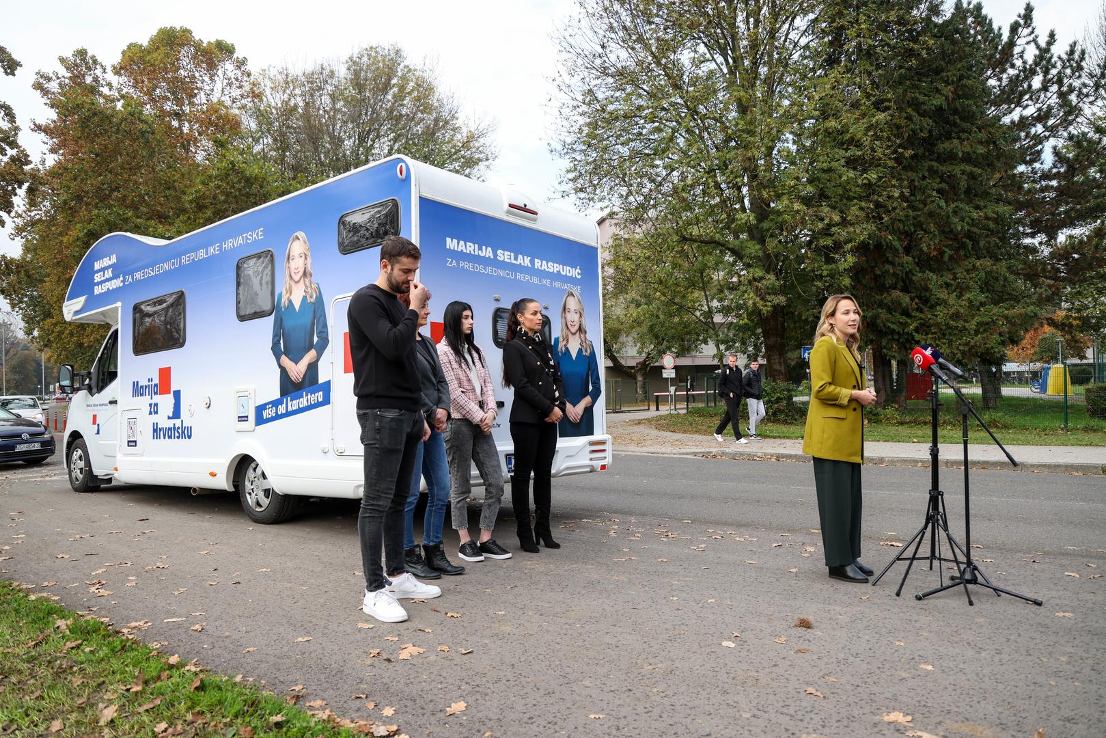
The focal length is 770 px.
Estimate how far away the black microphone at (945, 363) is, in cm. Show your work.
Edges: (922, 344), (964, 379)
True size across the line of sight ≈ 33.9 cm
Apparent size = sqrt((964 - 922)^2 + (379 - 344)^2) = 55 px
Depth = focal length * true size / apparent size = 770 * 33.9 / 55 = 474.6 cm
